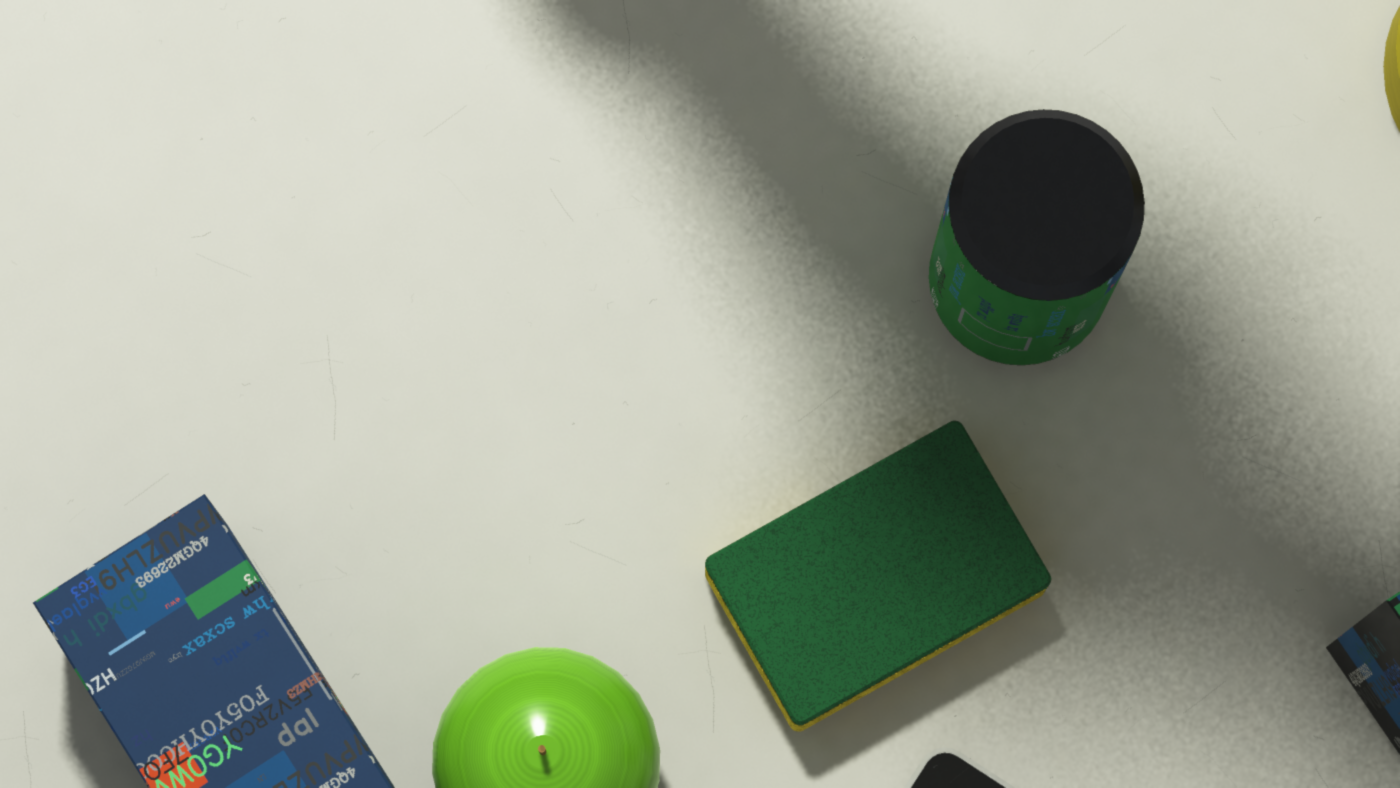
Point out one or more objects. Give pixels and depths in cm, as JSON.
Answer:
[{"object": "can", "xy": [1034, 236], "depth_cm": 133.3}]

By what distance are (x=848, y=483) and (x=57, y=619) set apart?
0.281m

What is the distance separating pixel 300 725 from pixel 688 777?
15.0 centimetres

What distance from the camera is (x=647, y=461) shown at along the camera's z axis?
144.2 centimetres

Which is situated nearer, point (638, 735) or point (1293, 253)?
point (638, 735)

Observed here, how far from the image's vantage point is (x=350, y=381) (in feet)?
4.747

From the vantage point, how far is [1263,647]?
1430 millimetres

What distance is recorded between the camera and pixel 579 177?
4.795ft

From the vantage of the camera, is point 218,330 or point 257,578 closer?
point 257,578

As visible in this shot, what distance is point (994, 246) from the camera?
4.370ft

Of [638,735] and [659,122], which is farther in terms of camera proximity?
[659,122]

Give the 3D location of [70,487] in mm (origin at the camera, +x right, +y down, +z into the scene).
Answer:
(-228, 34, 1439)

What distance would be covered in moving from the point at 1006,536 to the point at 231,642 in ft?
0.903

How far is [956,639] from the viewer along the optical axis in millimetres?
1409

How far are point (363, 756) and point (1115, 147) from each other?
1.074 feet

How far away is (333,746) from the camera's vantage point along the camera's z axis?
1351mm

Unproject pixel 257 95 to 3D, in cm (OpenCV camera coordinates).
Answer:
(-16.3, -11.0, 146.7)

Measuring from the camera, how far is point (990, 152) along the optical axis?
1338mm
